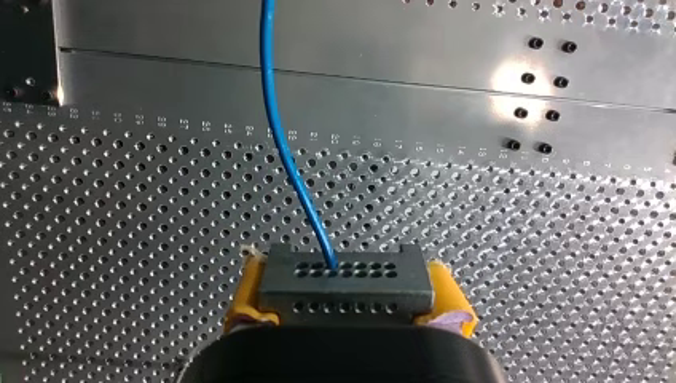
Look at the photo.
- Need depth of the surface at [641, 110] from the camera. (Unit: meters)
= 0.44
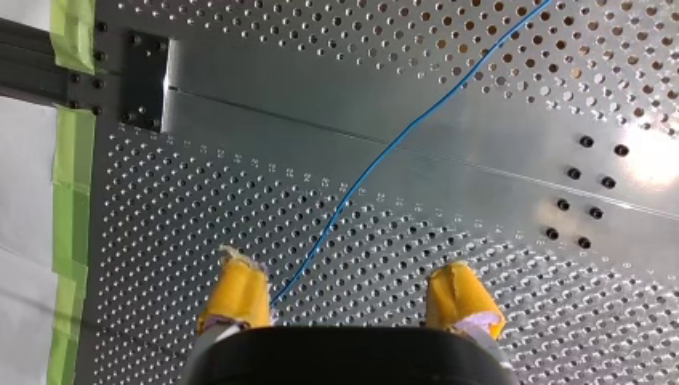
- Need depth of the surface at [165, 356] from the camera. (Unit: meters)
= 0.61
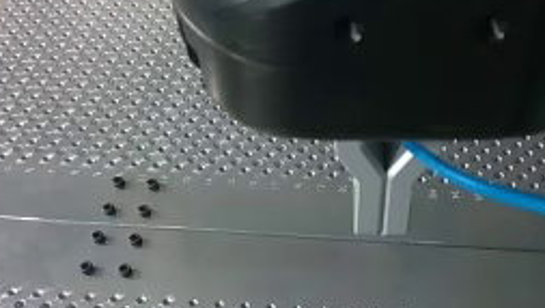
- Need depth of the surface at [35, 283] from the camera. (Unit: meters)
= 0.52
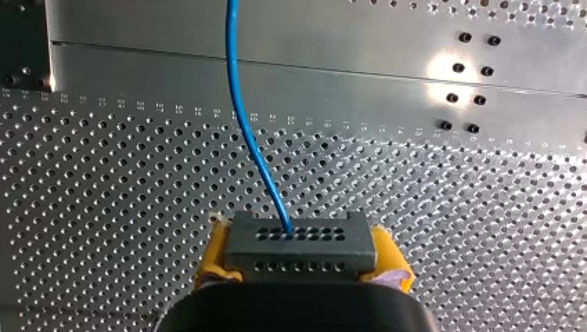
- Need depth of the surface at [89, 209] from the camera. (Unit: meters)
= 0.48
